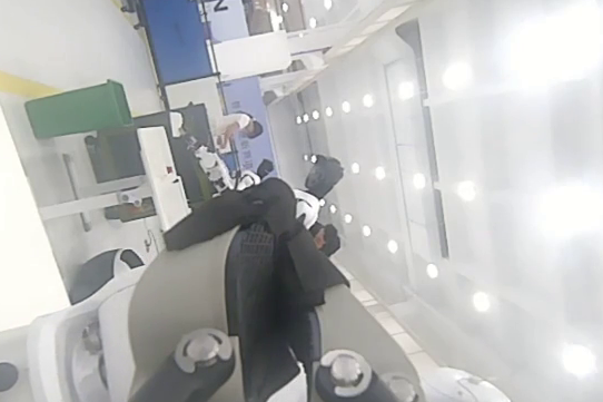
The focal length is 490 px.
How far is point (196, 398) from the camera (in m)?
0.091
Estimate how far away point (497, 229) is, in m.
5.340
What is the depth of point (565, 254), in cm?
436.7
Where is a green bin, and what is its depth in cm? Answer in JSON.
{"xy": [99, 107], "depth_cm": 244.9}
